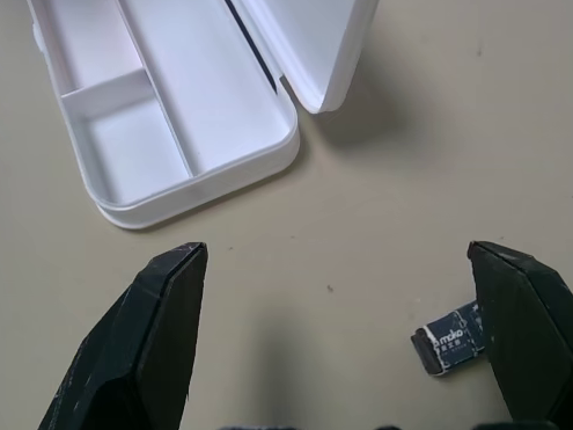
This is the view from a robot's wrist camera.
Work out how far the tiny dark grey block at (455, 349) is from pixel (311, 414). 5.2 centimetres.
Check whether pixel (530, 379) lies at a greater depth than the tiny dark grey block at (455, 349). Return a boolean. False
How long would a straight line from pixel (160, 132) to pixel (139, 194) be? 3.0 centimetres.
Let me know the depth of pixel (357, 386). 15.2 centimetres.
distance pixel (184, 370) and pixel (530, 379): 7.2 centimetres.
